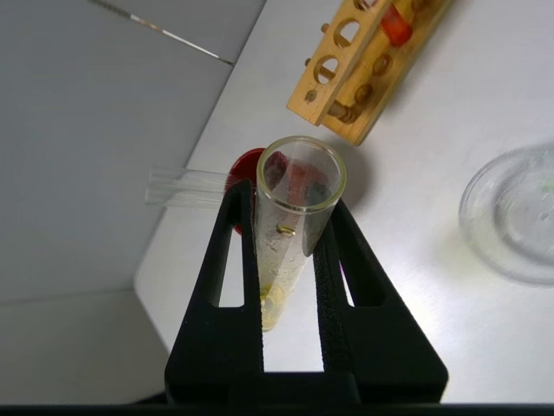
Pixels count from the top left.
The estimated depth of the point at x=287, y=112 from the camera is 43.3 cm.
Weighing the red cup located at x=245, y=167 against the point at x=552, y=301 for camera distance, the nearer is the point at x=552, y=301.
From the viewpoint of this photo, the point at x=224, y=73 is 49.0 cm away.
